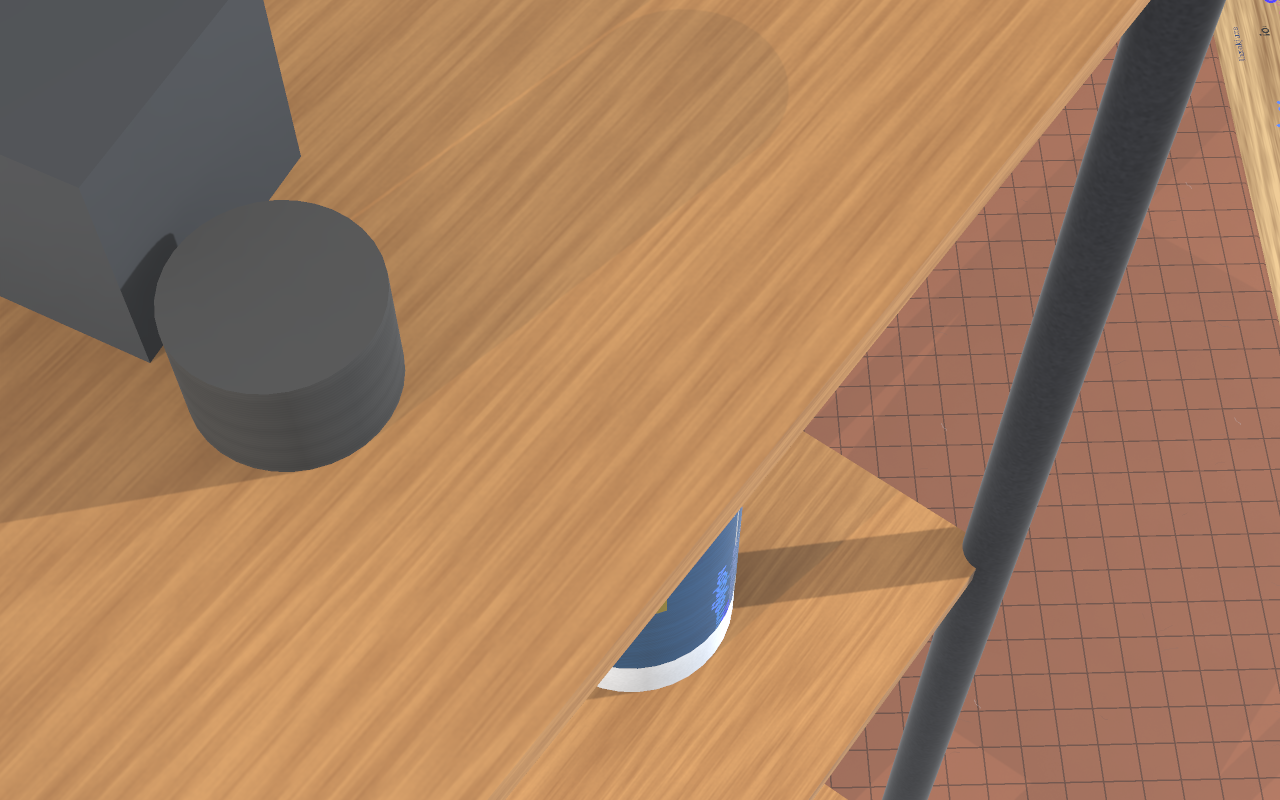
* **range to the surface at (1076, 379):** 425 millimetres
* **the surface at (881, 503)/the cylinder at pixel (282, 334) closer to camera:** the cylinder at pixel (282, 334)
* **front-most of the surface at (705, 279), the surface at (876, 682):** the surface at (705, 279)
